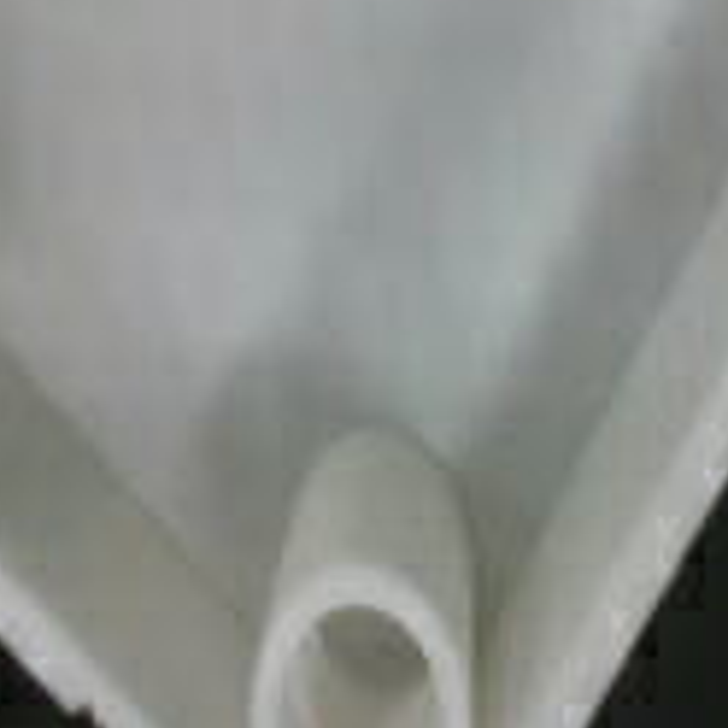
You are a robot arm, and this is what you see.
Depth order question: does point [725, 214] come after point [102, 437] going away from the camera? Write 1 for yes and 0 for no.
0
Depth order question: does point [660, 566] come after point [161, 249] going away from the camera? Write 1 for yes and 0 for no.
0
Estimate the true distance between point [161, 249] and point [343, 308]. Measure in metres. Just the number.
0.030
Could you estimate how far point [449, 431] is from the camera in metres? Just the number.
0.155
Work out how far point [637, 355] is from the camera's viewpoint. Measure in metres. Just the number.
0.148
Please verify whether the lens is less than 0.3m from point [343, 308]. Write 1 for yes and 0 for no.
1
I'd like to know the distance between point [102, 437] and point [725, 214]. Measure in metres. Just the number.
0.104
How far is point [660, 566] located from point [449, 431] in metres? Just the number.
0.042
